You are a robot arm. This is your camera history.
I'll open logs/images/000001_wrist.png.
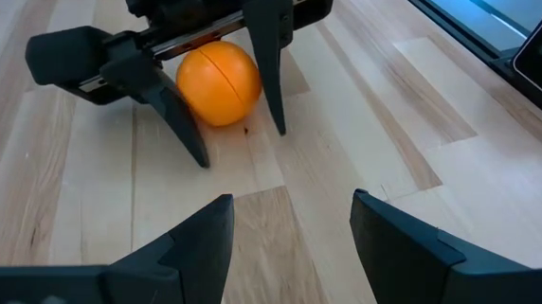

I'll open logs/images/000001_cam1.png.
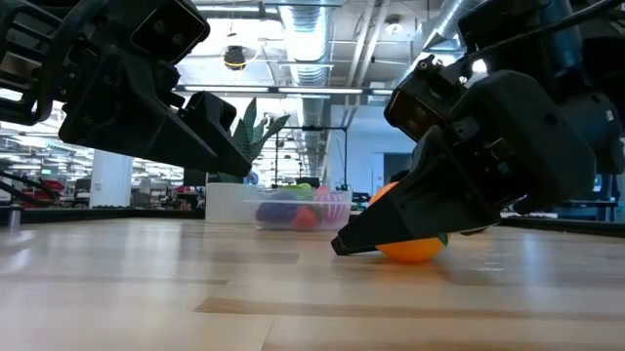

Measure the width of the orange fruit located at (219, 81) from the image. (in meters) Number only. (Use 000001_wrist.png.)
0.048
